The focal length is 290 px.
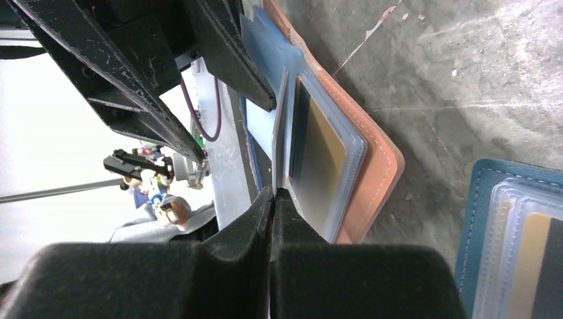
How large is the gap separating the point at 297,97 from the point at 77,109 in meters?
3.104

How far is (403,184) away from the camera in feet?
0.457

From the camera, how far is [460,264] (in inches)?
4.34

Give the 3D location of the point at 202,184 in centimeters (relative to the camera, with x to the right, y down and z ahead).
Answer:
(-33.0, 10.3, 113.2)

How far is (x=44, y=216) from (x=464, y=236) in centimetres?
305.9

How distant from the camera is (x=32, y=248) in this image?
89.01 inches

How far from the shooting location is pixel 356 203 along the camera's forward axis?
0.392 feet

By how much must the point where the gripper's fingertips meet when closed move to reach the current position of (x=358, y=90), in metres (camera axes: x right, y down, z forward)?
(0.046, -0.057, 0.013)

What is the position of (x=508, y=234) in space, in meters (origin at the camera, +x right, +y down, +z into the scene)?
(0.064, 0.022, 0.082)

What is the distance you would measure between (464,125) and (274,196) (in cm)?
8.1

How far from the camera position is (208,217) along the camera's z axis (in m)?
1.156

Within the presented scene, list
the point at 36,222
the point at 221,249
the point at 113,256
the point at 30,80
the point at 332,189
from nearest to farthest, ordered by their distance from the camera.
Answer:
the point at 113,256
the point at 221,249
the point at 332,189
the point at 36,222
the point at 30,80

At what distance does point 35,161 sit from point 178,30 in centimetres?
299.4

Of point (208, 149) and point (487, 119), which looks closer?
point (487, 119)

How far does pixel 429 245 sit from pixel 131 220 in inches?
47.99

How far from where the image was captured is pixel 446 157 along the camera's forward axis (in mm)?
116

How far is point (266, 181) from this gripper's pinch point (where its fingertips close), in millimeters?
186

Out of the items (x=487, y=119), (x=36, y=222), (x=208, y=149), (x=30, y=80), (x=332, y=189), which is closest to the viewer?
(x=487, y=119)

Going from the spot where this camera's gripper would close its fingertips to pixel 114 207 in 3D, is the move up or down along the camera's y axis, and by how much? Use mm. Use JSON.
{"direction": "down", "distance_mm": 408}

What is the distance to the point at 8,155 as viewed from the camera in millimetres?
2335

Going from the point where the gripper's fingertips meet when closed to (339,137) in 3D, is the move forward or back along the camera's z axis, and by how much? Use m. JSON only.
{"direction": "back", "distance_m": 0.035}

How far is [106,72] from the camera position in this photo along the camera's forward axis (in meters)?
0.135

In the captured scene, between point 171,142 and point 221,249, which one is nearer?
point 221,249

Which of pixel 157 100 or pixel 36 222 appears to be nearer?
pixel 157 100

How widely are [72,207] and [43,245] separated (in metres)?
0.343

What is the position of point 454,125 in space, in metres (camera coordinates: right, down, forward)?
(0.065, -0.012, 0.111)

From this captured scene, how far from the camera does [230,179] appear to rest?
53.0cm
